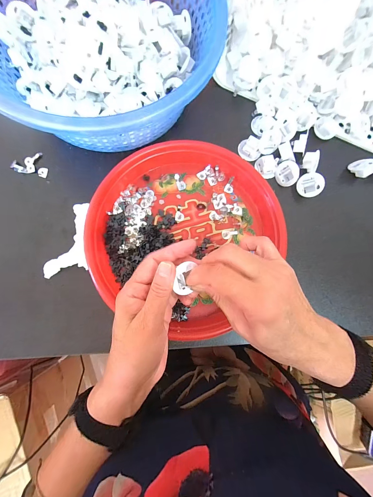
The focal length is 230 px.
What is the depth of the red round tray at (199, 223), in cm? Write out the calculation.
Opposite edges: (83, 240), (287, 240)
True size ≈ 25.8 cm
Apparent size = 287 - 83 = 204 px
Distance = focal length · true size / apparent size = 230 · 25.8 / 204 = 29.1 cm
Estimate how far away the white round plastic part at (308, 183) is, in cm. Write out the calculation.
Opposite edges: (296, 185), (325, 185)
True size ≈ 4.0 cm
Apparent size = 325 - 296 = 29 px
Distance = focal length · true size / apparent size = 230 · 4.0 / 29 = 31.7 cm
